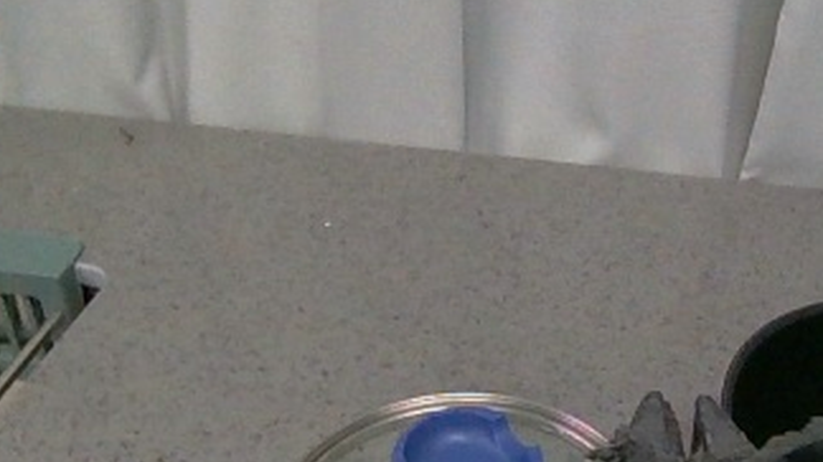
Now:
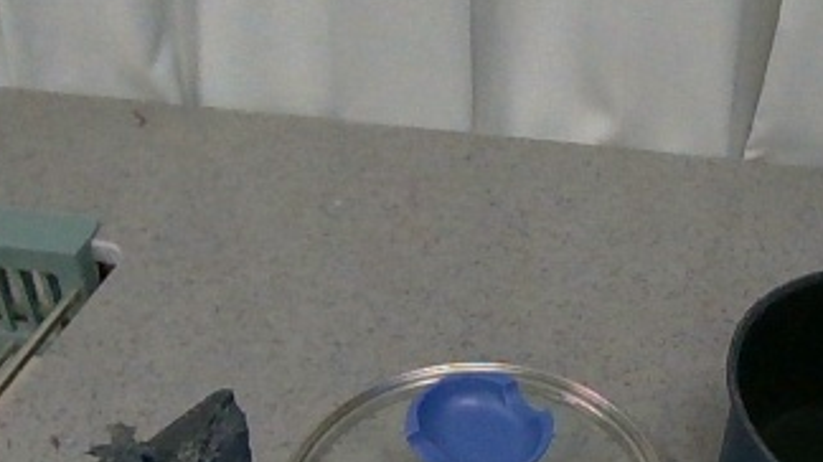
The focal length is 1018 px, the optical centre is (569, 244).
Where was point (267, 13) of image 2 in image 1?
[257, 30]
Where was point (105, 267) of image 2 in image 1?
[89, 291]
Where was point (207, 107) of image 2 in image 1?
[195, 125]
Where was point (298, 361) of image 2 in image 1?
[284, 390]
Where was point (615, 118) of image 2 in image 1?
[609, 137]
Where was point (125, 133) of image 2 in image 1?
[112, 150]
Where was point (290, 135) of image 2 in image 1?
[280, 153]
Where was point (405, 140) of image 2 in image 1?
[396, 159]
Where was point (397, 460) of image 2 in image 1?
out of view
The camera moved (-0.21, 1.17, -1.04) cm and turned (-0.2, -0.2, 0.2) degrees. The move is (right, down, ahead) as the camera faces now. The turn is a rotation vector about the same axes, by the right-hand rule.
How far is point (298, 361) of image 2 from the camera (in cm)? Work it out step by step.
In image 1: (284, 390)
Lens distortion: small
Without the rotation = (284, 390) rotated by (0.2, 0.2, -0.2) degrees = (288, 387)
Shift in y = 387 - 361 = 26 px
Pixels from centre = 387 - 244 = 143 px
Depth = (focal length * move down - pixels from centre * move ahead) / shift = (1018 * 1.17 - 143 * (-1.04)) / 26 = (1191.06 - (-148.72)) / 26 = 1339.78 / 26 = 51.5 cm
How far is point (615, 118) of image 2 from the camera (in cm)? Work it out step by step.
In image 1: (609, 137)
Lens distortion: small
Without the rotation = (609, 137) rotated by (0.2, 0.2, -0.2) degrees = (612, 133)
Shift in y = 133 - 118 = 15 px
Pixels from centre = 133 - 244 = -111 px
Depth = (focal length * move down - pixels from centre * move ahead) / shift = (1018 * 1.17 - (-111) * (-1.04)) / 15 = (1191.06 - 115.44) / 15 = 1075.62 / 15 = 71.7 cm
